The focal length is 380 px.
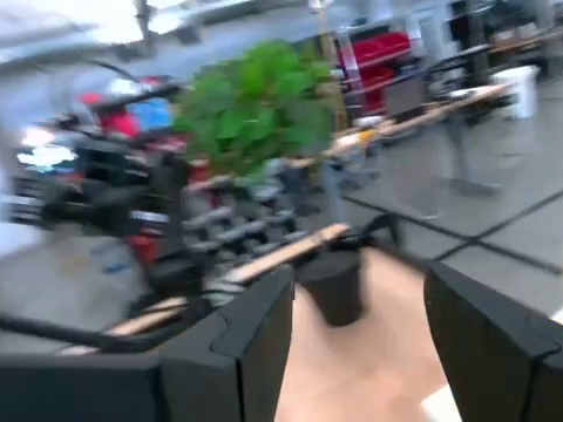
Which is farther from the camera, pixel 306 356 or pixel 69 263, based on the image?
pixel 69 263

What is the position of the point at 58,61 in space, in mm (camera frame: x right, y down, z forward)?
(-2414, -1629, 4373)

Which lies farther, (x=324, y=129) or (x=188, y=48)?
(x=188, y=48)

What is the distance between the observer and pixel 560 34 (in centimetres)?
440.0

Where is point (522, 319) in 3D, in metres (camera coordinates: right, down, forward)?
(0.045, 0.020, 0.066)

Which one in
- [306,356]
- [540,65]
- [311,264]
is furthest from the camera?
[540,65]

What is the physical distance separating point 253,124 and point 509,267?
1.925 metres

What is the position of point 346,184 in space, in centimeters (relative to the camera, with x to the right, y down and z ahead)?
(71.7, -28.7, 409.4)

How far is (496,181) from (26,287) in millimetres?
4475

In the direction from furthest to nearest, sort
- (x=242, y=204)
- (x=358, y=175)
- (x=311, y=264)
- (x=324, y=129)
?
1. (x=358, y=175)
2. (x=242, y=204)
3. (x=311, y=264)
4. (x=324, y=129)

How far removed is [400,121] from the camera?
250.6cm

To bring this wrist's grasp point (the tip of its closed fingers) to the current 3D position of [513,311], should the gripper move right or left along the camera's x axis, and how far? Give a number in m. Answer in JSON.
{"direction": "right", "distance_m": 0.024}

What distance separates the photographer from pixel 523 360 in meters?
0.058

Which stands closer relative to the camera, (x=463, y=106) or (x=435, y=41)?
(x=463, y=106)

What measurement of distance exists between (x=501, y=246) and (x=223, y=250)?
1667 mm

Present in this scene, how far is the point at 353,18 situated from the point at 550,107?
267.2cm

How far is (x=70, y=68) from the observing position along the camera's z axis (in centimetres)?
441.6

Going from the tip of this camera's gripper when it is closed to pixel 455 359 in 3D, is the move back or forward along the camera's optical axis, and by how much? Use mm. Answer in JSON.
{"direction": "back", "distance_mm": 25}

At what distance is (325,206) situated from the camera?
3.021m

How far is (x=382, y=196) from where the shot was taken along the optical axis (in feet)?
11.583

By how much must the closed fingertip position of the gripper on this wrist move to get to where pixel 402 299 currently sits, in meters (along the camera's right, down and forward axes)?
(0.171, 0.121, 0.475)

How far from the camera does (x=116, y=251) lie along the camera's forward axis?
312.1 cm

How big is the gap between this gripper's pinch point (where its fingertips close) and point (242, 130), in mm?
347

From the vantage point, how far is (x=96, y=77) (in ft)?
14.712

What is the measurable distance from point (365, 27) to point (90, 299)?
13.464 feet

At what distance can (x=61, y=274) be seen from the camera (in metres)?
3.990

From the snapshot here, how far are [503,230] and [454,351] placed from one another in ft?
8.307
